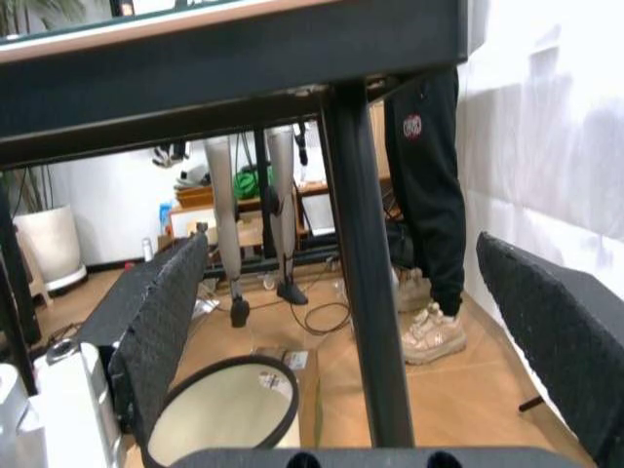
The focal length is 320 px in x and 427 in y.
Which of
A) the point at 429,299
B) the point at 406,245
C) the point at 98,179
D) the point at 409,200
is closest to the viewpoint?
the point at 409,200

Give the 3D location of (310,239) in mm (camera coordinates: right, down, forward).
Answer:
(-1, 27, 2201)

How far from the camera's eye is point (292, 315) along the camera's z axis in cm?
168.1

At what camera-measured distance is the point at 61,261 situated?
7.838ft

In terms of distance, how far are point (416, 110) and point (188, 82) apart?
1.051m

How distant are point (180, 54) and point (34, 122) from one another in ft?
0.417

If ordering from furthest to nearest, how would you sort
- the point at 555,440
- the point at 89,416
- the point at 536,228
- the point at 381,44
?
the point at 536,228
the point at 555,440
the point at 381,44
the point at 89,416

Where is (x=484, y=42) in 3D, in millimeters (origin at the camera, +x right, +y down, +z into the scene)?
(656, -544, 1187)

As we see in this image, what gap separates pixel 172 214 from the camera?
7.868 ft

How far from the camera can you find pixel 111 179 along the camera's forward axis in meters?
2.645

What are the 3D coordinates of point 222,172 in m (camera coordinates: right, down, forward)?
(-0.321, -0.170, 1.152)

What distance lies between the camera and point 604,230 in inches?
30.96

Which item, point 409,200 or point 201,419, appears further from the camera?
point 409,200

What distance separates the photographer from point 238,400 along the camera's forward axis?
579 mm

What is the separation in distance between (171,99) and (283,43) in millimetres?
91

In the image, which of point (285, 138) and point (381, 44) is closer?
point (381, 44)

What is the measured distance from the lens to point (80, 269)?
2.547 m

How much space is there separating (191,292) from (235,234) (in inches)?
45.00

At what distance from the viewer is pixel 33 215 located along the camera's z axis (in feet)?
7.353

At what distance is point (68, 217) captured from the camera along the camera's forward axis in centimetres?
245.7

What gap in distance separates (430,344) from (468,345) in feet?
0.633

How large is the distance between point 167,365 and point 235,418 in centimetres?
54.7

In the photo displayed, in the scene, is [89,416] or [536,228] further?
[536,228]
